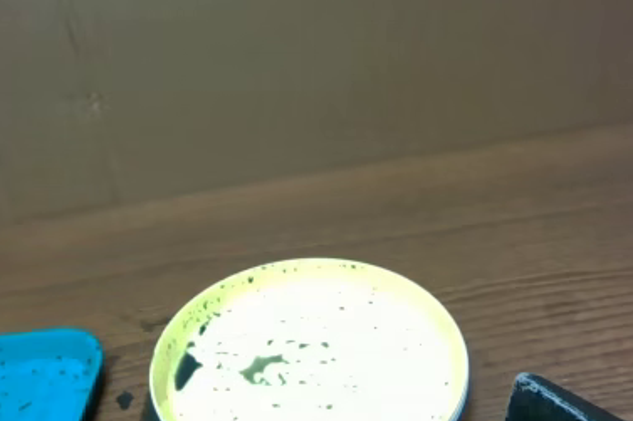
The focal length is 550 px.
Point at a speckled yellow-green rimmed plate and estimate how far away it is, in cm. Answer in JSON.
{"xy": [306, 378], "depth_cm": 32.7}
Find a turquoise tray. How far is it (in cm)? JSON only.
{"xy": [26, 389], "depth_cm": 37.7}
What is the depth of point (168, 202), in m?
0.628
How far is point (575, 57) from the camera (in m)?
0.563
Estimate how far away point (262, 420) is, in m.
0.304
